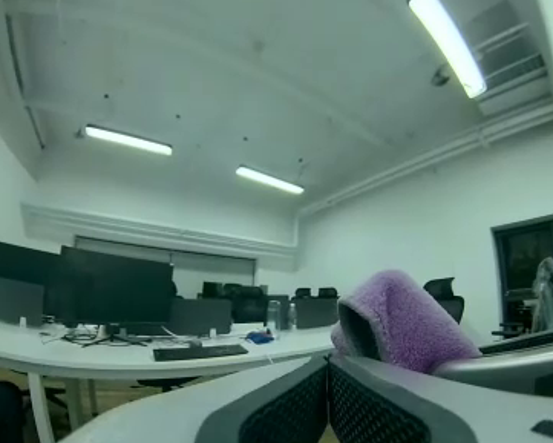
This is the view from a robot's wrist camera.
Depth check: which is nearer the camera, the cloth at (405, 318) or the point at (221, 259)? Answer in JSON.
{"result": "cloth at (405, 318)"}

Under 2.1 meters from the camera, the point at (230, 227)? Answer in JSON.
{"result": false}

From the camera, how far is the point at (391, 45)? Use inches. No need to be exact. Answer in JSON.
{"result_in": 79}

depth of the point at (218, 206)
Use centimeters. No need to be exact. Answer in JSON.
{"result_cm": 464}

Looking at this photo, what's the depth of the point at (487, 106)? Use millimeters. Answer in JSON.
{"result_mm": 1900}

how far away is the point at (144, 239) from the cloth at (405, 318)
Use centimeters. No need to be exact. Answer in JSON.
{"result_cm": 478}

